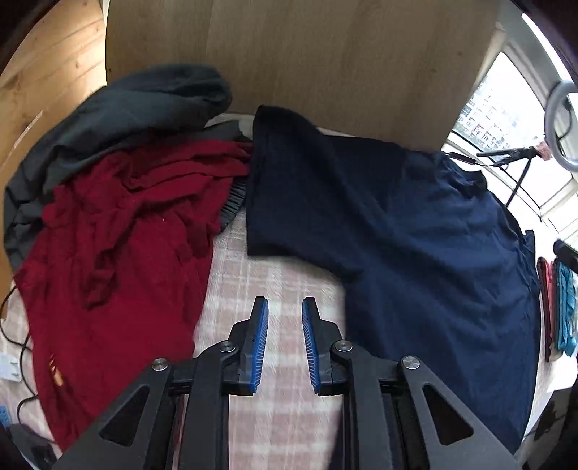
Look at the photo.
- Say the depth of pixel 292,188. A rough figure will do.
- 0.19 m
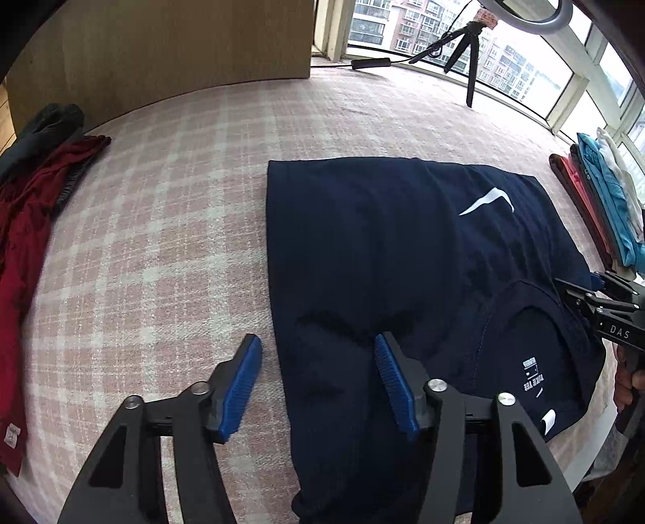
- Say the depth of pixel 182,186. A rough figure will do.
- 0.15 m
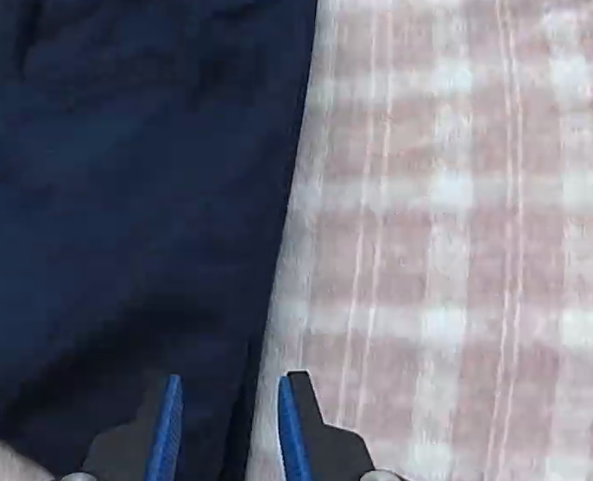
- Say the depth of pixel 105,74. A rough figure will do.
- 0.21 m
